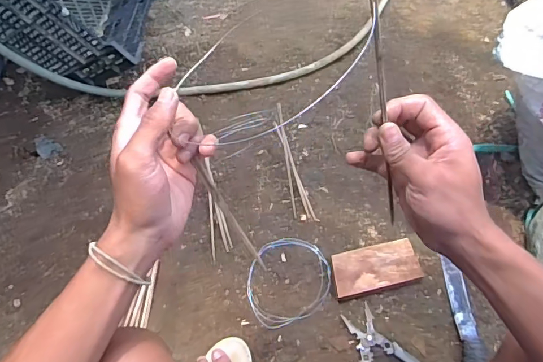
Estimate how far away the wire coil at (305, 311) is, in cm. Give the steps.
Edge pixels: (285, 238), (285, 327)
Physical span ≈ 18.3 cm
Span in pixels = 327 − 238 = 89 px
Focal length ≈ 430 px
Distance from the camera = focal length × physical span ÷ span in pixels = 430 × 18.3 ÷ 89 = 88.4 cm
